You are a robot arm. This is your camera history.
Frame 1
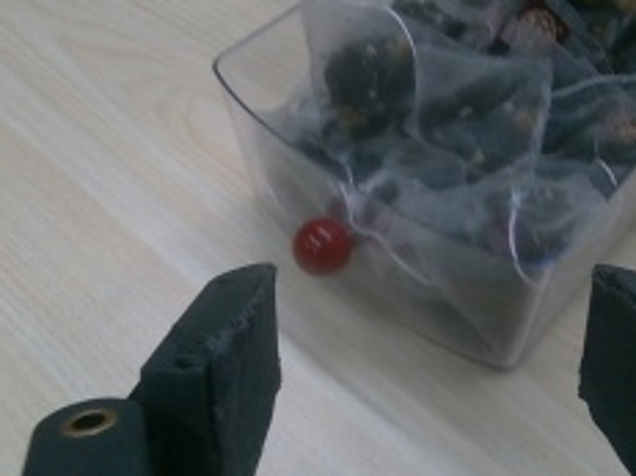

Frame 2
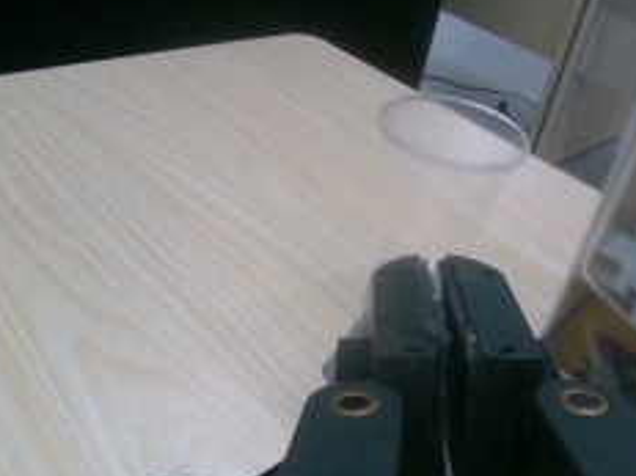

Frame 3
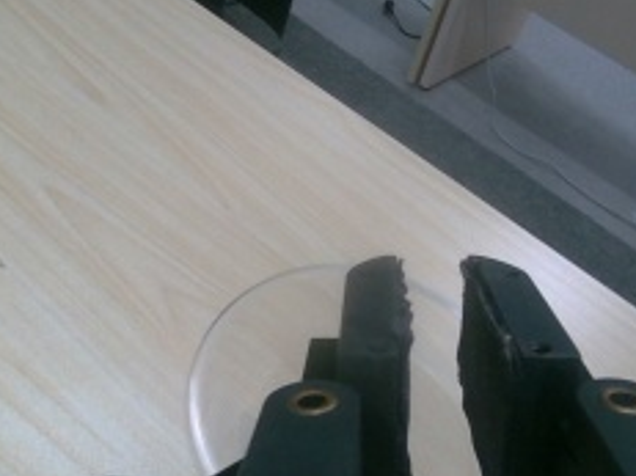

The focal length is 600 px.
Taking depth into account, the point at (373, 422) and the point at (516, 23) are 1883 mm apart.
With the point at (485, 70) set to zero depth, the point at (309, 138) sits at -1444 mm.
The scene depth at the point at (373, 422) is 76 mm.
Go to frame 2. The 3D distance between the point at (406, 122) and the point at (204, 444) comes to 172 mm.
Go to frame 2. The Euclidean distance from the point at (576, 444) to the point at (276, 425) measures 201 mm.
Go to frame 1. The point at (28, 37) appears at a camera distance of 323 mm.
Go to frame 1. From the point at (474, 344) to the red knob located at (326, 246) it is 53 mm.
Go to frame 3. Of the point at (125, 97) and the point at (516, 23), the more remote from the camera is the point at (516, 23).
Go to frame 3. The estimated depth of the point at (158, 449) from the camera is 199 mm.
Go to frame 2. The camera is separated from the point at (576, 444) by 59 mm.
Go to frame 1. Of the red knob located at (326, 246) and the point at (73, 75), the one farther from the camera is the point at (73, 75).
